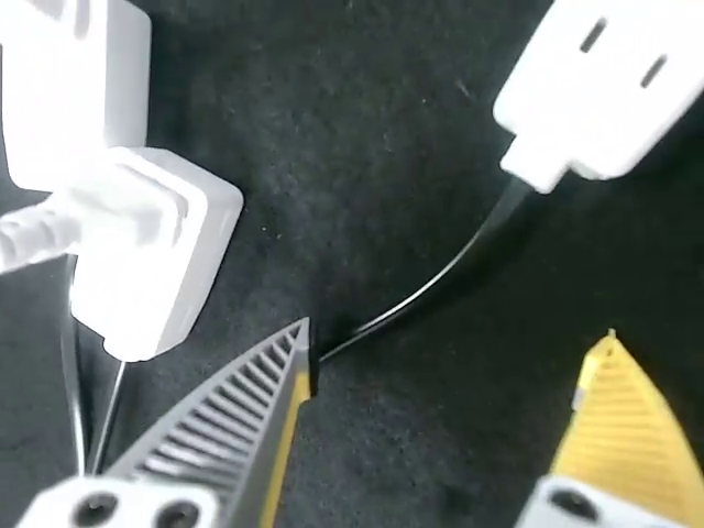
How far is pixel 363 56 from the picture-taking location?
0.12 meters

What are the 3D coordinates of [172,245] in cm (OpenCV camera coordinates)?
(-3.8, -0.3, 11.3)

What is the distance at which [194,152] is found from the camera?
13.2 cm

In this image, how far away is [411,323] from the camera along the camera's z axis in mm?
122

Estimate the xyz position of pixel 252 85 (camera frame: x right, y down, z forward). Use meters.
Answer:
(-0.022, -0.043, 0.126)

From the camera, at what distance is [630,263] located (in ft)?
0.35

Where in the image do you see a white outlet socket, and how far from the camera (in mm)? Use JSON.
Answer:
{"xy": [600, 89], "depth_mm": 88}

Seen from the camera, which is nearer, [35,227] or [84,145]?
[35,227]

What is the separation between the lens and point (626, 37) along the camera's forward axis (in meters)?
0.09

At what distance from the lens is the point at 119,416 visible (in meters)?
0.15

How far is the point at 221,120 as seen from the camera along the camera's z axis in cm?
12.9

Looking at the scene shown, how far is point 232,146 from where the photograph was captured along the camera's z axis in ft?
0.42

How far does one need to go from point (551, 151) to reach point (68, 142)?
0.10 metres

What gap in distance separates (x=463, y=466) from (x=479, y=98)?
88 millimetres

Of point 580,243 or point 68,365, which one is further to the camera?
point 68,365

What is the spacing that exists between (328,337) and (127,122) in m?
0.07

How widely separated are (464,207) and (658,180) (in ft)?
0.13

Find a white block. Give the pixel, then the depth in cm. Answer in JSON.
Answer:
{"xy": [144, 253], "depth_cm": 11.2}

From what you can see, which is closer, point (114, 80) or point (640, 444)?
point (640, 444)
